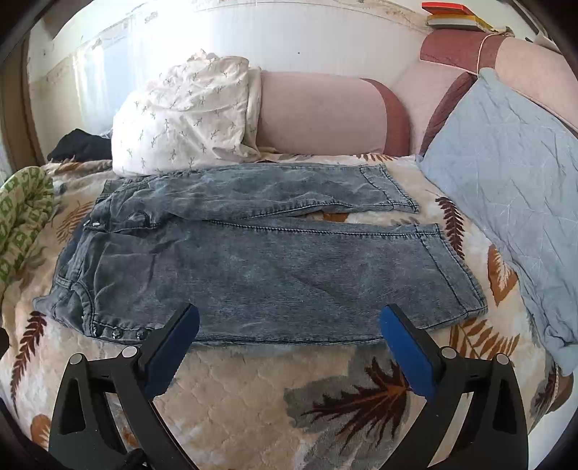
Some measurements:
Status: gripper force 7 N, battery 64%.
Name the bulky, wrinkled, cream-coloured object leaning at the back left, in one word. Pillow
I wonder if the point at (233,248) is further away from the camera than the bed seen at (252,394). Yep
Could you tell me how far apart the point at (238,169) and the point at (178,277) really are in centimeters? Roughly 26.4 centimeters
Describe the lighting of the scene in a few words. Bright and fairly even
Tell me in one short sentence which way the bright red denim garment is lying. The denim garment is dark grey-blue, not bright red, and it lies sideways across the sheet.
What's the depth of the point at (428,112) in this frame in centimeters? Roughly 47.2 centimeters
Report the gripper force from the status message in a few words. 7 N
